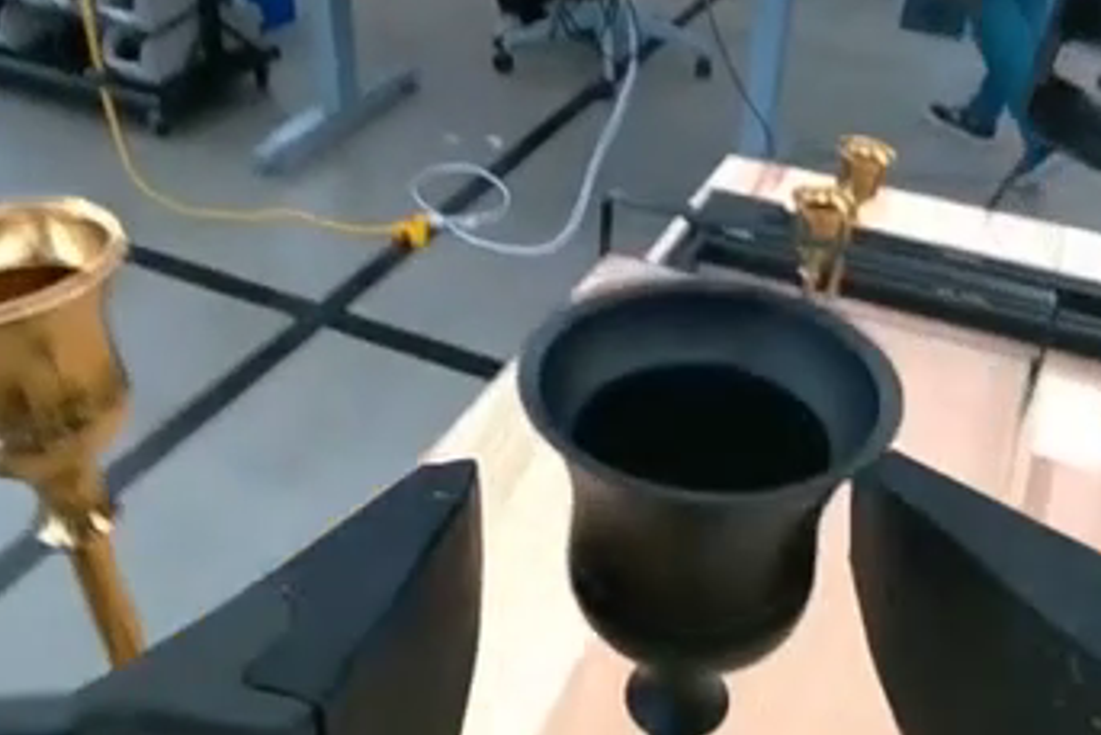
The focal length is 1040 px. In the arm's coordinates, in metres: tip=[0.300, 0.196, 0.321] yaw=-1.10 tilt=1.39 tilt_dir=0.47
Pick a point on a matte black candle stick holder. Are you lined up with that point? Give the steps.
Matte black candle stick holder: at (710, 396)
Going straight down, the gripper lands at: (675, 501)
Error right in the picture ≈ 0.003 m
Error up in the picture ≈ 0.004 m
Picture right, in the arm's axes = (cos(yaw), sin(yaw)) = (cos(-1.10), sin(-1.10)) = (0.454, -0.891)
Picture up, in the arm's axes = (-sin(yaw), cos(yaw)) = (0.891, 0.454)
Move = error right * picture right + error up * picture up = 0.003 * (0.454, -0.891) + 0.004 * (0.891, 0.454) = (0.005, -0.001) m
Goal = tip + move = (0.300, 0.196) + (0.005, -0.001) = (0.305, 0.195) m
Distance to move = sqrt(0.005^2 + (-0.001)^2) = 0.005 m
Lined up (within 0.02 m)? 0.005 < 0.02, so yes
